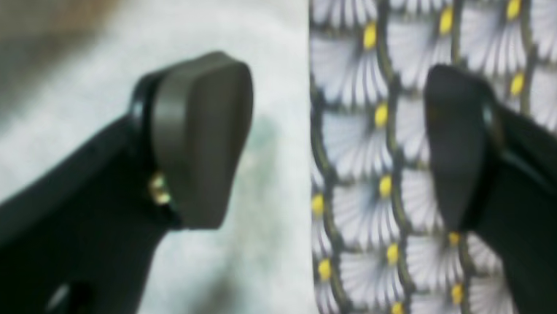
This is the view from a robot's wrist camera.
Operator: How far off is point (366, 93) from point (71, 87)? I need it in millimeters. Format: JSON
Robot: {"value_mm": 95}
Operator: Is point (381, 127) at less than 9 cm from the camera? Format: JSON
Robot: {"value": false}
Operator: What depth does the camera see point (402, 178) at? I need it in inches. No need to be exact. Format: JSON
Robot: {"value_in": 6}
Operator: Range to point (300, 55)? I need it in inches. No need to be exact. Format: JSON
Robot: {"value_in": 5}
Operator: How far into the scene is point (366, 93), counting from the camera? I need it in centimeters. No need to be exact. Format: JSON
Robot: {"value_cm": 14}
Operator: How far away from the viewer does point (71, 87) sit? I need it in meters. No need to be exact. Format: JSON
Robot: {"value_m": 0.13}
